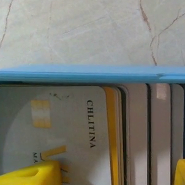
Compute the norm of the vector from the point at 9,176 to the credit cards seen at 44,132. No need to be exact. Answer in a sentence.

It's about 2 centimeters.

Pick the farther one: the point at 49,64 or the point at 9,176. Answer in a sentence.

I think the point at 49,64.

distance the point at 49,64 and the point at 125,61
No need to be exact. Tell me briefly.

approx 4 centimeters

